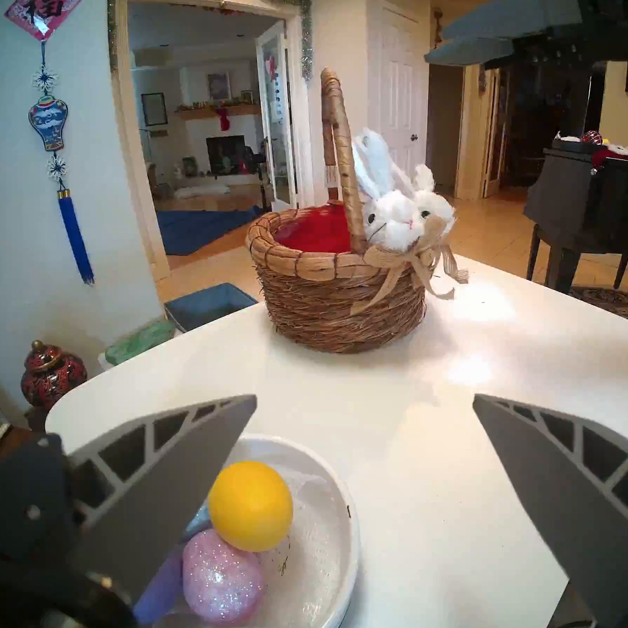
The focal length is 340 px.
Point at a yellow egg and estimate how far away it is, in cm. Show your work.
Location: (250, 502)
Opposite edges: (250, 461), (250, 551)
Apparent size = 551 - 461 = 90 px
True size: about 4.3 cm
Depth = focal length * true size / apparent size = 340 * 4.3 / 90 = 16.2 cm
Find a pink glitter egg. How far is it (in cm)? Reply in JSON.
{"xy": [222, 575], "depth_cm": 13.9}
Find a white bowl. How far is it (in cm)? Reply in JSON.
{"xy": [313, 567], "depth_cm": 17.9}
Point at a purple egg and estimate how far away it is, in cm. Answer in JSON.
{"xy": [163, 589], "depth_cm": 12.3}
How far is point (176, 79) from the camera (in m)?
4.257
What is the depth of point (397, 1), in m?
2.693
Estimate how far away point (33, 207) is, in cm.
91.0
